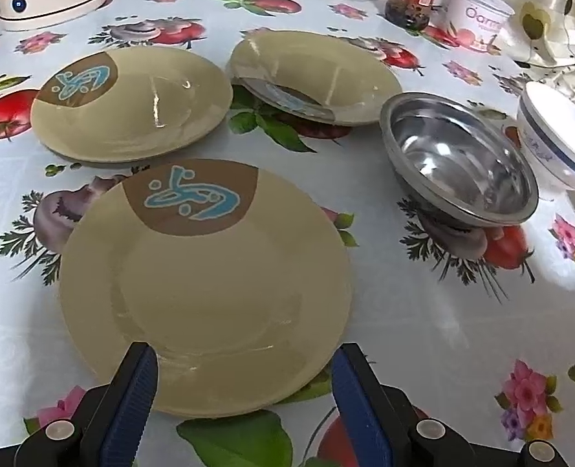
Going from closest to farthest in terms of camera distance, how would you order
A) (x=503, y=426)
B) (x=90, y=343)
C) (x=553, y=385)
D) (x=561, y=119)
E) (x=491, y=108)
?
(x=90, y=343) < (x=503, y=426) < (x=553, y=385) < (x=561, y=119) < (x=491, y=108)

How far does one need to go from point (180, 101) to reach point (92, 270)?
0.504 feet

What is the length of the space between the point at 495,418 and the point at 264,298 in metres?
0.15

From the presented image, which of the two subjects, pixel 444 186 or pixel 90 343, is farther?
pixel 444 186

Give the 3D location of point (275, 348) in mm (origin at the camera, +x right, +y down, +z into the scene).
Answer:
(-5, 54, 182)

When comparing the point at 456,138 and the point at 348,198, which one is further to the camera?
the point at 456,138

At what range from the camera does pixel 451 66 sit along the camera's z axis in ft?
1.44

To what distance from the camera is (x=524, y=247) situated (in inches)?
10.58

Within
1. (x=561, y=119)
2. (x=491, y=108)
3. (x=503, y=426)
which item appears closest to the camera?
(x=503, y=426)

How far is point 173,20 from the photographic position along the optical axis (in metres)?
0.38

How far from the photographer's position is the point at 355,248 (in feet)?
0.77

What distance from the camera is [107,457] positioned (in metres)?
0.06

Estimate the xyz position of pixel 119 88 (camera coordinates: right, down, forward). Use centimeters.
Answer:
(-12.9, -11.6, 28.0)

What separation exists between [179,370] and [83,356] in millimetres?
45

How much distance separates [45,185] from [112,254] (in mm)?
80

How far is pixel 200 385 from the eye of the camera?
163 mm

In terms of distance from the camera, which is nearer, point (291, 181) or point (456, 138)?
point (291, 181)

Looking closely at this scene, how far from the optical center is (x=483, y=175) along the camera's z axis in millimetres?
293

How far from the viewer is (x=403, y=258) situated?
0.24 m

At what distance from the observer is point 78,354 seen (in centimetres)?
16.6

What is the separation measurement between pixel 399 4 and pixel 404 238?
15.57 inches

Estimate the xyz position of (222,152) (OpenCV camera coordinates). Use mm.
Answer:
(-43, -54, 262)

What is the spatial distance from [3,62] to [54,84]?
126 millimetres
